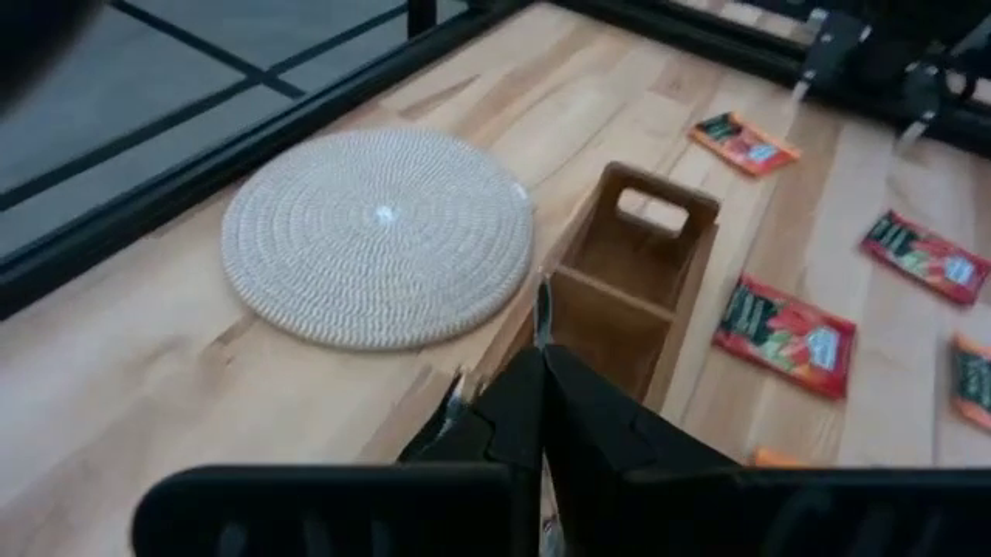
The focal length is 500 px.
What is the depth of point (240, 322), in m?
0.27
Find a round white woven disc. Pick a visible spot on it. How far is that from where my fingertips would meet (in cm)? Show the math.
Where the fingertips would meet: pixel (545, 370), depth ≈ 11.0 cm
Round white woven disc: pixel (377, 240), depth ≈ 31.3 cm
Forward = object depth - fingertip depth = 31.3 - 11.0 = 20.3 cm
Right of the fingertips ≈ -8.6 cm
Down from the fingertips ≈ -4.5 cm
Straight-line distance = √(forward² + right² + down²) = √(20.3² + (-8.6)² + (-4.5)²) = 22.5 cm
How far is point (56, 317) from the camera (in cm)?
26.4
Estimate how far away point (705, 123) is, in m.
0.45
